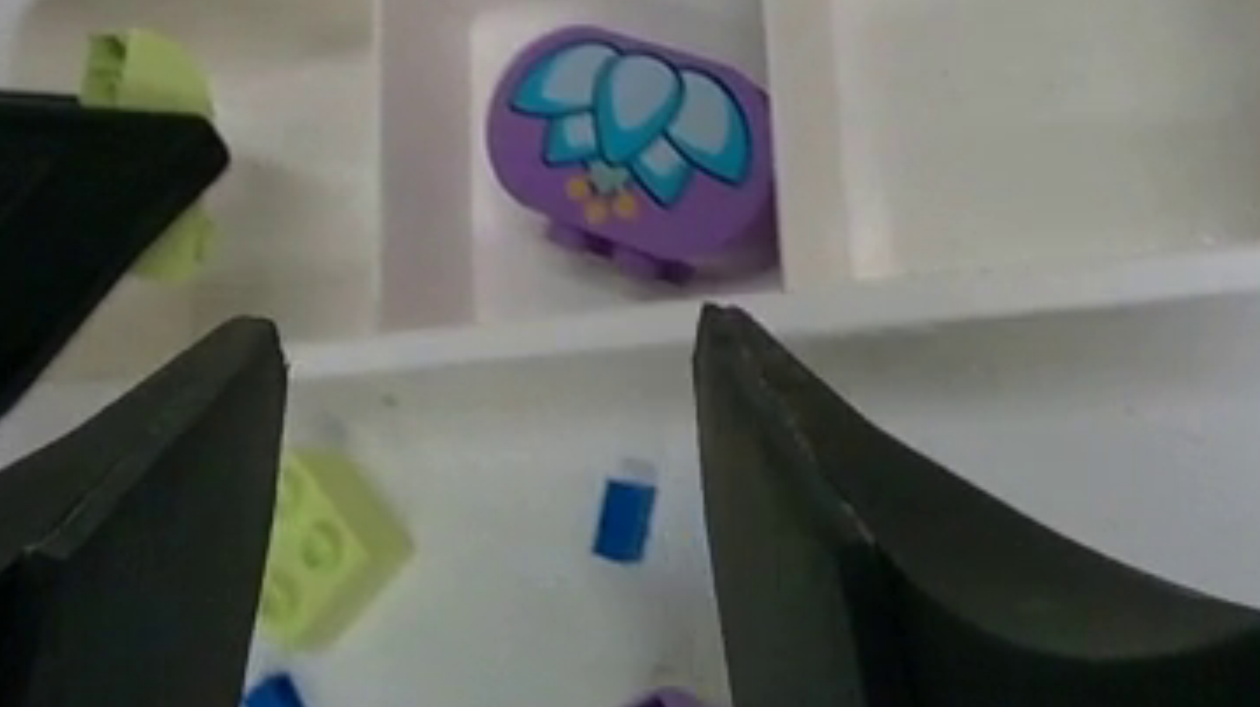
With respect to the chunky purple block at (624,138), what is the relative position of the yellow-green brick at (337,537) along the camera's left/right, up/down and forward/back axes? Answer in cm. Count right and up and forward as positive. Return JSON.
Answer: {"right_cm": -6.0, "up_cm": -8.6, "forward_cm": 3.5}
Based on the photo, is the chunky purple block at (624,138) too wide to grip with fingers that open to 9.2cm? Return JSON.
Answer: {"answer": false}
